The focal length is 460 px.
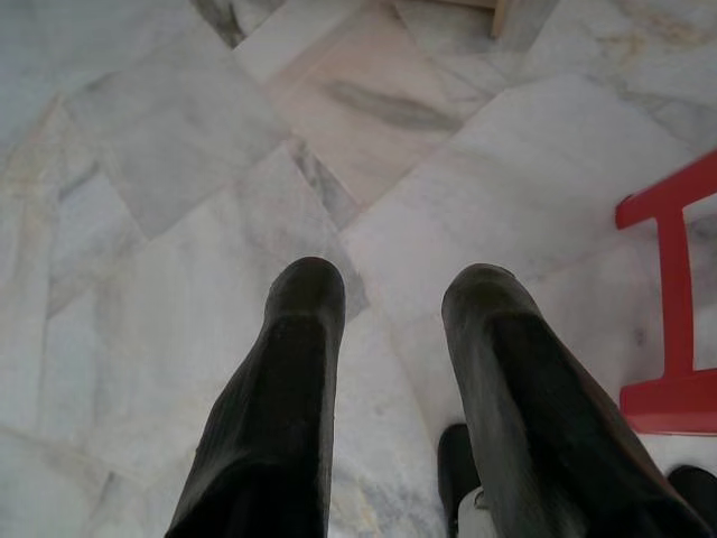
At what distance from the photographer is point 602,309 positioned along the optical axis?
2.149 ft

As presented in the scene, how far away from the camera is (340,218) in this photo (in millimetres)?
747

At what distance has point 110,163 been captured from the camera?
0.844 meters

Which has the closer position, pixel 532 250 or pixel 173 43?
pixel 532 250

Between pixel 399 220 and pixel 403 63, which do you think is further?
pixel 403 63

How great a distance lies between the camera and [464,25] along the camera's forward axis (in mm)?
830

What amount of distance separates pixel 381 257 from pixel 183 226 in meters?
0.352

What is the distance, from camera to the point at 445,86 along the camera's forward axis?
0.796 meters

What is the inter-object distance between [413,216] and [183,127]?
466 mm

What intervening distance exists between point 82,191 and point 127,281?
212 millimetres

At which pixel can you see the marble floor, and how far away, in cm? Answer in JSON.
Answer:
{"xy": [169, 168], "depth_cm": 82.3}

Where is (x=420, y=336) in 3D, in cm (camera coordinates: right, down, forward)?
(8.6, 10.1, 67.9)

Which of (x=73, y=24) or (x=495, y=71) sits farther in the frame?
(x=73, y=24)

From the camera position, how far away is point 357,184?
0.760 meters

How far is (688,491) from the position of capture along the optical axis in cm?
56.5

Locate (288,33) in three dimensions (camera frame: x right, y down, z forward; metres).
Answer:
(-0.143, -0.450, 0.865)

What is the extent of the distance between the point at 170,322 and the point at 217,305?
8.5cm

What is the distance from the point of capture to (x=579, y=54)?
777 millimetres
